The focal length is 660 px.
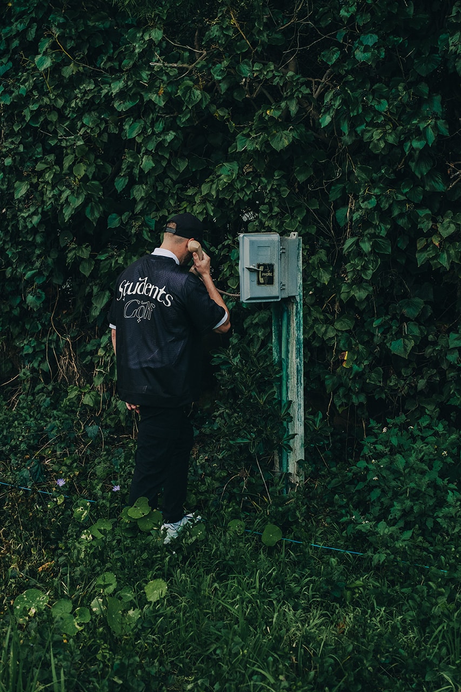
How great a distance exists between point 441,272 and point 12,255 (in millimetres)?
3343

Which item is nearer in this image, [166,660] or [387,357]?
[166,660]

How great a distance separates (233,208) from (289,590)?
2.49 meters

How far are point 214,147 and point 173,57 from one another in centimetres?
64

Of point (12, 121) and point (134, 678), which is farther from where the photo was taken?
point (12, 121)

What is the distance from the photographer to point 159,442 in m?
3.57

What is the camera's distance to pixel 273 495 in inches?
152

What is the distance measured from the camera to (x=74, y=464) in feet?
15.3

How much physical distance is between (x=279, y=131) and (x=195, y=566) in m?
2.58

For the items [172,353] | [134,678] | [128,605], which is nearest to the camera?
[134,678]

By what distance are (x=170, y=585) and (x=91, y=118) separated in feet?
10.5

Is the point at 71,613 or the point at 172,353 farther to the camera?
the point at 172,353

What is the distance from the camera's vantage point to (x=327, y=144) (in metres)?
4.27

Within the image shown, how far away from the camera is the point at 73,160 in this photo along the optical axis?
4754 mm

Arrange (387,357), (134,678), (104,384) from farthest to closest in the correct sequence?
(104,384) → (387,357) → (134,678)

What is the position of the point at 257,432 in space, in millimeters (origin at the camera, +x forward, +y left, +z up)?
(3924, -161, -515)

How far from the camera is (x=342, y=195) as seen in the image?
4.14m

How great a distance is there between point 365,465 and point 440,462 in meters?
0.41

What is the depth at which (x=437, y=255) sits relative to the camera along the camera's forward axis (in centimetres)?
381

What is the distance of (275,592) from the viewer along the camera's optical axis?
3096 millimetres

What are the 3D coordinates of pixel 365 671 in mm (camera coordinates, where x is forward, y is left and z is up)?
(2521, -514, -1243)

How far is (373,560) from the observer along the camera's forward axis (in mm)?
3191

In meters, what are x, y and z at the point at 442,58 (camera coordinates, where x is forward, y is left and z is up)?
(3.72, -1.20, 1.62)
